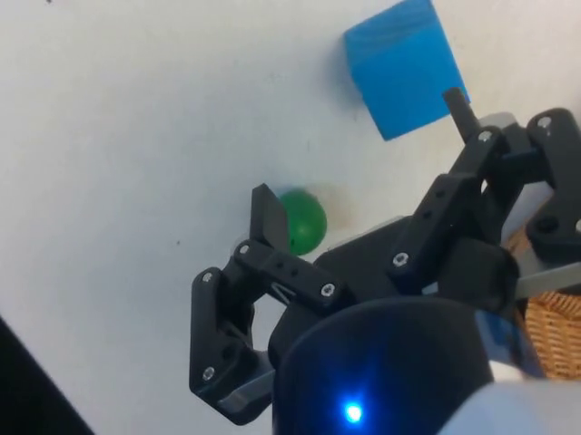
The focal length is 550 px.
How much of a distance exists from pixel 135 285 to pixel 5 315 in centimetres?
12.7

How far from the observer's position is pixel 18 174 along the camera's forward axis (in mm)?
388

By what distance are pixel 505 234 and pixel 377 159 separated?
116 mm

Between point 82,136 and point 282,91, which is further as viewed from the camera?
point 82,136

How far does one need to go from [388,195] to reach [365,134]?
0.171 ft

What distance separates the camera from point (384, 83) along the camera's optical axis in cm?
28.0

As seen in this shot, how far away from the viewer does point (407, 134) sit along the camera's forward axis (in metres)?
0.36

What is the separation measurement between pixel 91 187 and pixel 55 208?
0.04 metres

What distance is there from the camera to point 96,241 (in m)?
0.42

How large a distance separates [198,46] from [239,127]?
56 millimetres

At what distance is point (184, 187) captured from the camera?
39.0 centimetres

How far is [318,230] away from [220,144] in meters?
0.09

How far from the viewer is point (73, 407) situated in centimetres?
57.2

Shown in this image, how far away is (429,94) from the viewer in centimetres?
28.1

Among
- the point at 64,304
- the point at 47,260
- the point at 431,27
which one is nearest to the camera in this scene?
the point at 431,27

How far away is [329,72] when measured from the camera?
332 millimetres

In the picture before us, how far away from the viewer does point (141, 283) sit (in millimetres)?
453

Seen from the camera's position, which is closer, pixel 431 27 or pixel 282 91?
pixel 431 27

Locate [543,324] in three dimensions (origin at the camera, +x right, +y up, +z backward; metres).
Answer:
(0.192, -0.075, -0.426)

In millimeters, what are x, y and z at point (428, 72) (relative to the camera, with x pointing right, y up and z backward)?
(67, 77, -274)

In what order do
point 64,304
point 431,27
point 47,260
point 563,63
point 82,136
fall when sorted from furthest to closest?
point 64,304 > point 47,260 > point 82,136 > point 563,63 > point 431,27

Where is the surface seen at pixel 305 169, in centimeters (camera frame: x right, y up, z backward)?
(0.9, 4.0, -37.6)

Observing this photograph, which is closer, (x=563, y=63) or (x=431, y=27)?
(x=431, y=27)
